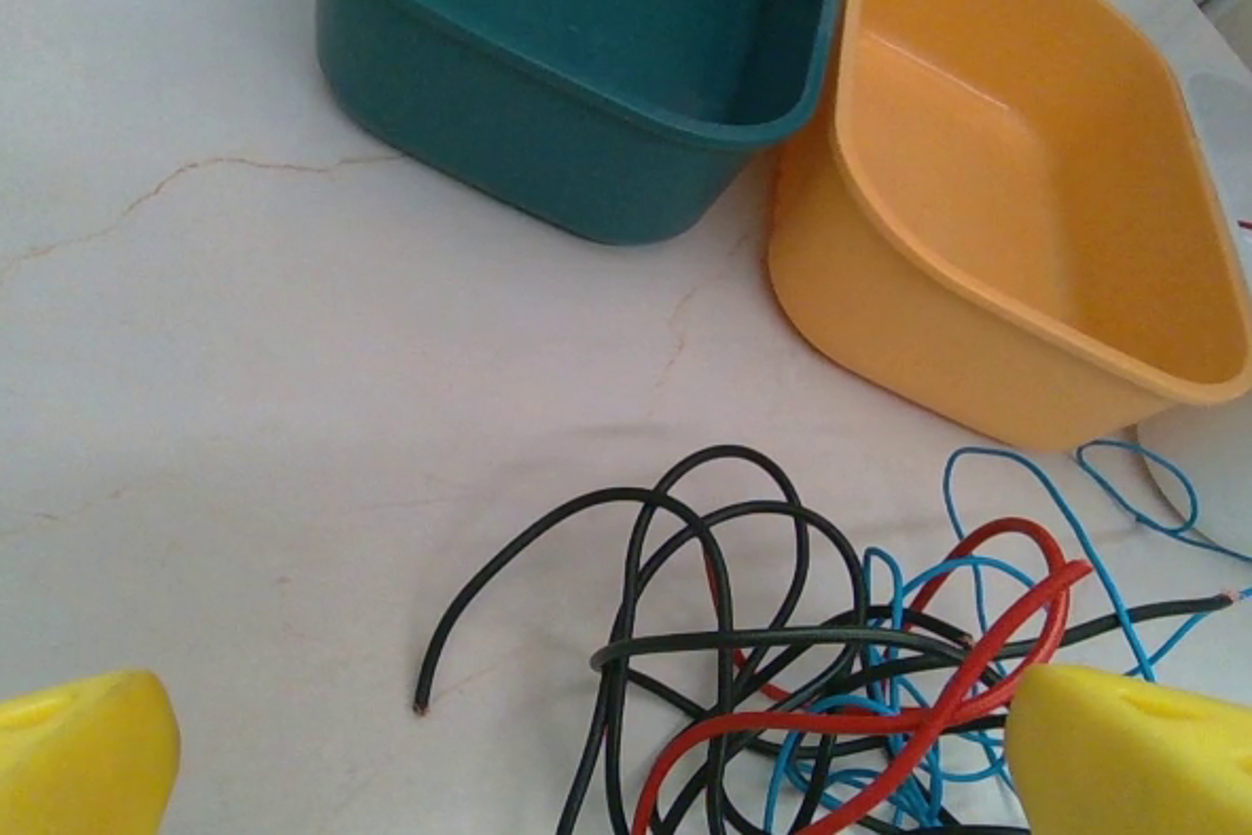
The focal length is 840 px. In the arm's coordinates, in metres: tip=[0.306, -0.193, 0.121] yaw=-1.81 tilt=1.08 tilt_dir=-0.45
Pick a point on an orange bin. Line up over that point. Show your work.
Orange bin: at (1000, 238)
Spot straight below the gripper: (406, 827)
Offset right in the picture: about 0.234 m
Offset up in the picture: about 0.239 m
Picture right, in the arm's axes = (cos(yaw), sin(yaw)) = (cos(-1.81), sin(-1.81)) = (-0.237, -0.972)
Picture up, in the arm's axes = (-sin(yaw), cos(yaw)) = (0.972, -0.237)
Move = offset right * picture right + offset up * picture up = 0.234 * (-0.237, -0.972) + 0.239 * (0.972, -0.237) = (0.177, -0.284) m
New position = tip + move = (0.306, -0.193) + (0.177, -0.284) = (0.483, -0.477) m
Distance to move = sqrt(0.177^2 + (-0.284)^2) = 0.335 m
Lined up to begin with (within 0.02 m)? 0.335 >= 0.02, so no
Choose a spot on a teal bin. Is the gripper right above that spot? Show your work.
Teal bin: at (589, 54)
Spot straight below the gripper: (406, 827)
Offset right in the picture: about 0.041 m
Offset up in the picture: about 0.276 m
Picture right, in the arm's axes = (cos(yaw), sin(yaw)) = (cos(-1.81), sin(-1.81)) = (-0.237, -0.972)
Picture up, in the arm's axes = (-sin(yaw), cos(yaw)) = (0.972, -0.237)
Move = offset right * picture right + offset up * picture up = 0.041 * (-0.237, -0.972) + 0.276 * (0.972, -0.237) = (0.259, -0.105) m
New position = tip + move = (0.306, -0.193) + (0.259, -0.105) = (0.565, -0.298) m
Distance to move = sqrt(0.259^2 + (-0.105)^2) = 0.279 m
Lined up (within 0.02 m)? 0.279 >= 0.02, so no
